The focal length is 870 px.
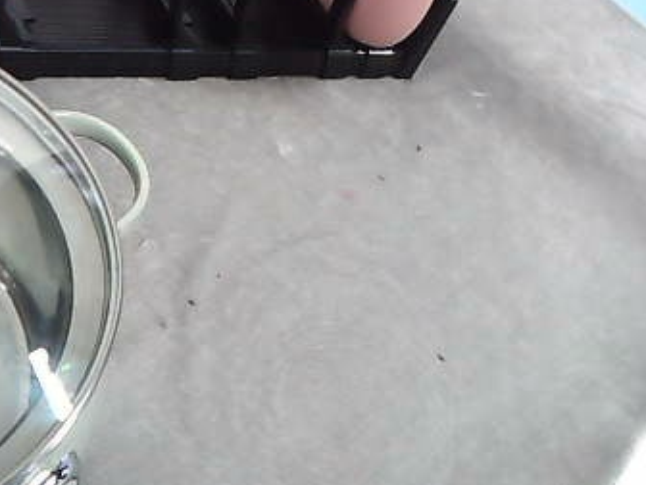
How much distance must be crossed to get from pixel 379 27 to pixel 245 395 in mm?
308

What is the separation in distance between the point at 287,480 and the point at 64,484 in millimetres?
184

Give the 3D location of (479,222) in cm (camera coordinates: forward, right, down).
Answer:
(66.3, 11.6, -1.4)

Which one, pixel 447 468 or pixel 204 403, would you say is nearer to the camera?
pixel 204 403

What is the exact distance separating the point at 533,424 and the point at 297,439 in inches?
6.50

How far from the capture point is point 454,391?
0.552 m

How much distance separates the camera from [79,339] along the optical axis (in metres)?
0.327

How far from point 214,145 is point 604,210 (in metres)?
0.328

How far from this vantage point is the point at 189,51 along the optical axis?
622 millimetres

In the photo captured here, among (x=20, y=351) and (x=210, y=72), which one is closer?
(x=20, y=351)

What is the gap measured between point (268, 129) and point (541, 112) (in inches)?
10.68

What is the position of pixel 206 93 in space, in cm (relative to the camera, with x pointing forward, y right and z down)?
(63.8, -8.4, -10.8)

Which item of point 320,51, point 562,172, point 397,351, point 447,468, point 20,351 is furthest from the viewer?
point 562,172

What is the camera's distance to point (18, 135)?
0.378 m

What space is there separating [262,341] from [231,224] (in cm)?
8.9

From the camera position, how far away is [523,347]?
0.600 meters

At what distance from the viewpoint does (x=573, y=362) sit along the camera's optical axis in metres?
0.608

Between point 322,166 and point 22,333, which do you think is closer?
point 22,333

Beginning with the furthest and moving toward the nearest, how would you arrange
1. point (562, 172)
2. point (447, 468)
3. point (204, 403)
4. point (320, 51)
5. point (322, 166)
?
point (562, 172) → point (320, 51) → point (322, 166) → point (447, 468) → point (204, 403)

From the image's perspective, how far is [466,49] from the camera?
0.802m

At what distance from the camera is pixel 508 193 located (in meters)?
0.698

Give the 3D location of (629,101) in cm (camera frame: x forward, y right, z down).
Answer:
(85.0, 28.2, -12.9)

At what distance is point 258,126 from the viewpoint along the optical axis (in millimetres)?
636
